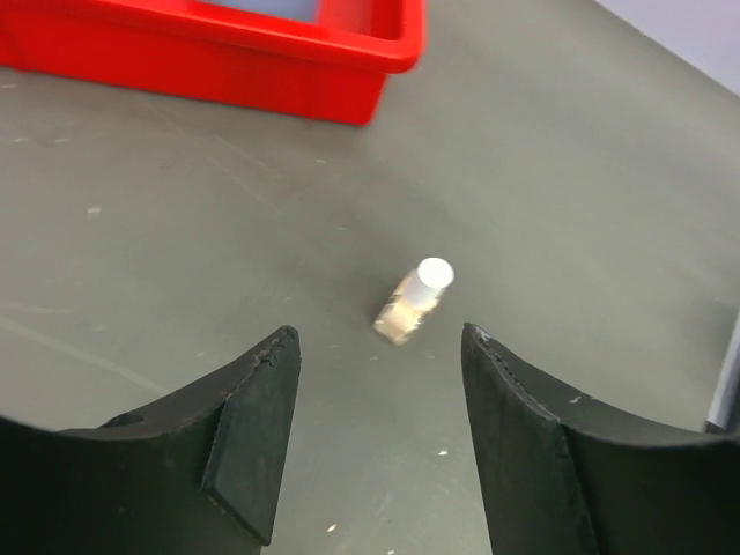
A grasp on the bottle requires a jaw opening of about 2.0 cm.
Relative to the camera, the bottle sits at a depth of 22.2 cm.
